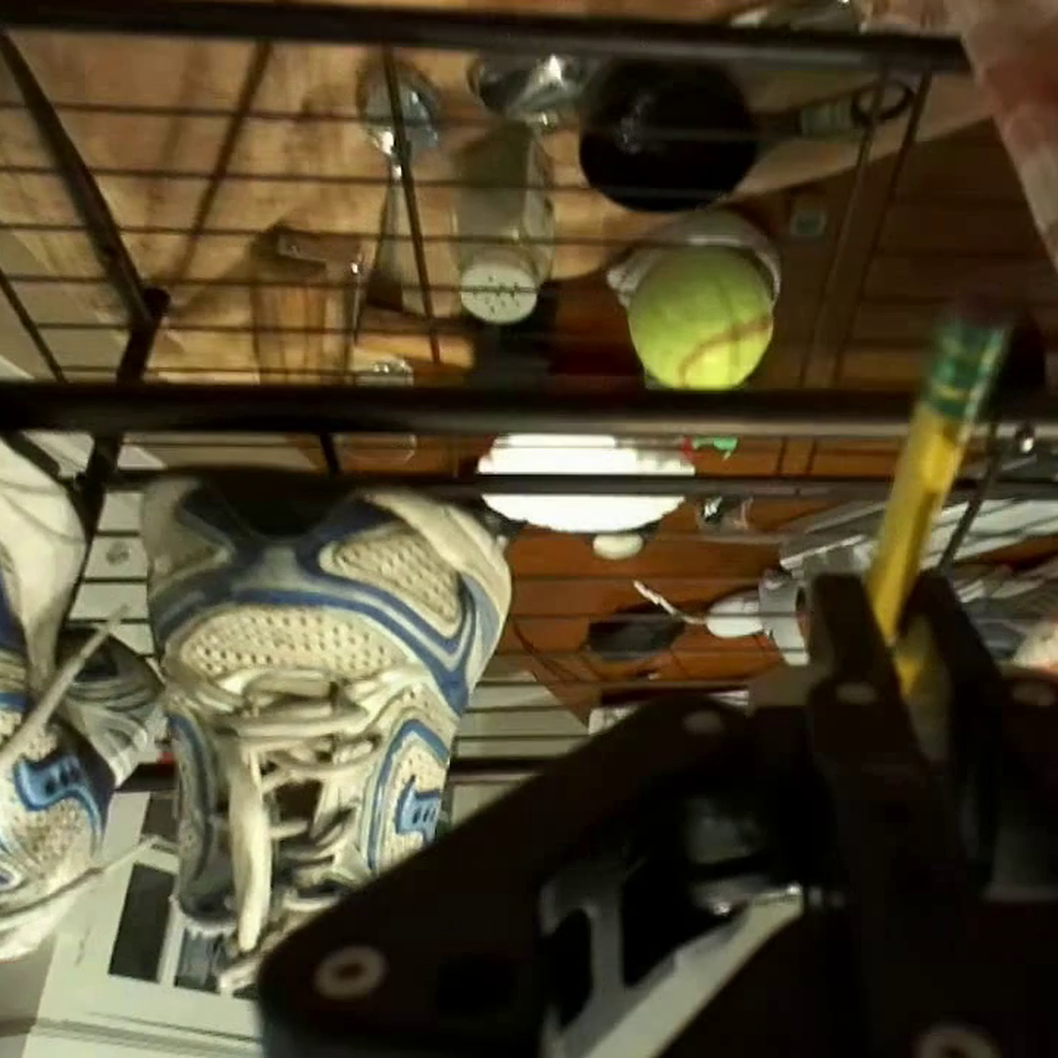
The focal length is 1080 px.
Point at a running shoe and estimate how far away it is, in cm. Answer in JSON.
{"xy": [329, 607], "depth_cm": 27.6}
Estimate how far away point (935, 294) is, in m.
0.700
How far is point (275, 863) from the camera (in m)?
0.345
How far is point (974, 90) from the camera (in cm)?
57.1
